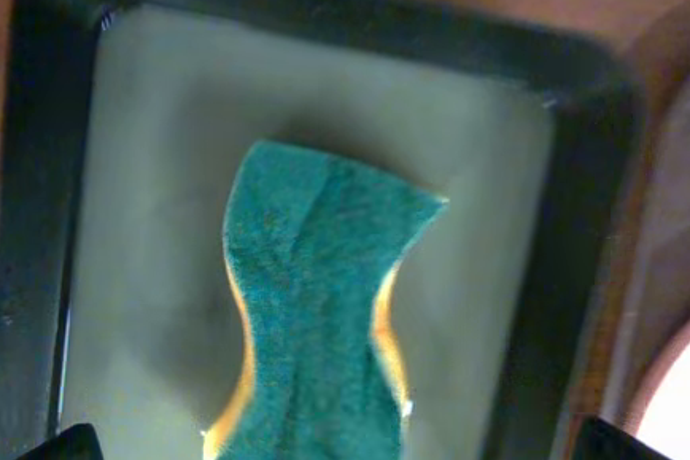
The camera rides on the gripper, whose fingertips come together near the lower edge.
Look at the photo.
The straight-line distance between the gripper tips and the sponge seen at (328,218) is 87 millimetres.
